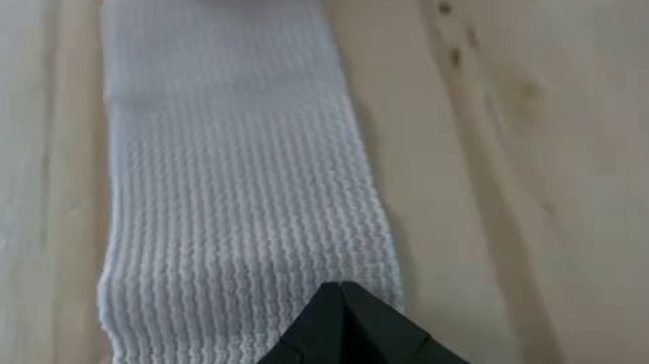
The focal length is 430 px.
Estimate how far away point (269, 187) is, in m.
0.118
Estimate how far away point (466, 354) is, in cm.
10.1
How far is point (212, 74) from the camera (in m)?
0.133
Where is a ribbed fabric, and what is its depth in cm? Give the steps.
Pixel: (249, 222)
Edge pixels: (112, 184), (371, 184)
Span in pixels = 371 - 112 = 259 px
Actual span ≈ 7.2 cm
Depth = focal length * actual span / span in pixels = 430 * 7.2 / 259 = 12.0 cm
